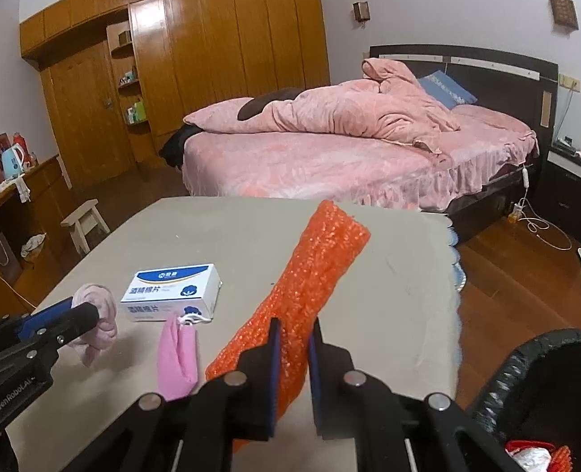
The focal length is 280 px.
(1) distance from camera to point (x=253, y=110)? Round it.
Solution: About 127 centimeters.
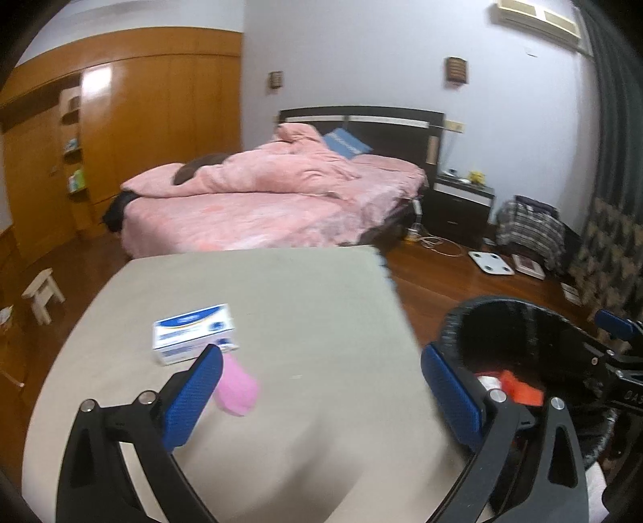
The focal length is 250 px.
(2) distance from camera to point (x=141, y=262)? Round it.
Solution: About 47 centimeters.
